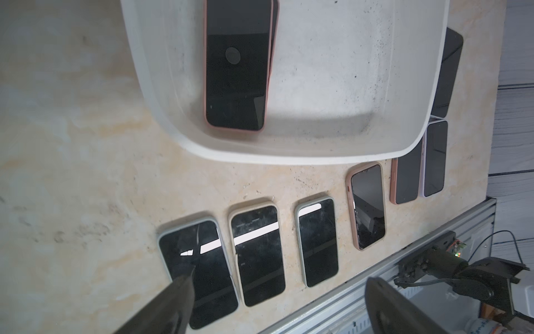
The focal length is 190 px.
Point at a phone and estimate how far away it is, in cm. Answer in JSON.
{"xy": [314, 213], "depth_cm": 30.3}
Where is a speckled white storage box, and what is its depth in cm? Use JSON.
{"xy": [356, 60], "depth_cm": 28.8}
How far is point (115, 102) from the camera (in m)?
0.19
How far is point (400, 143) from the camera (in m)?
0.28
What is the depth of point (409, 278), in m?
0.42
